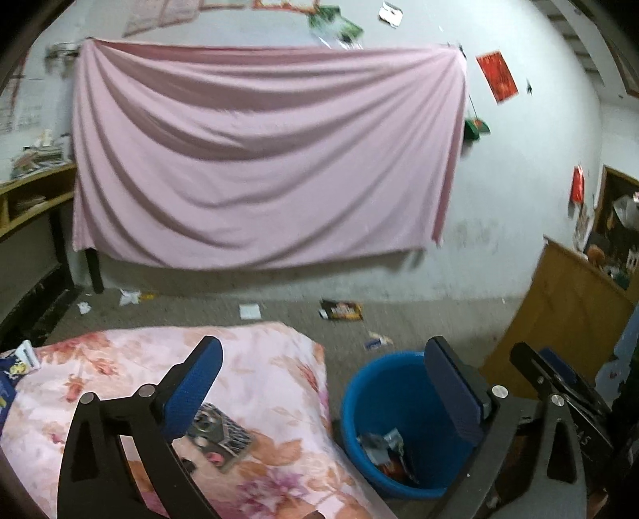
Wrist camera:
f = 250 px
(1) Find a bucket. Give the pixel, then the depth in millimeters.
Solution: (x=359, y=403), 321 mm
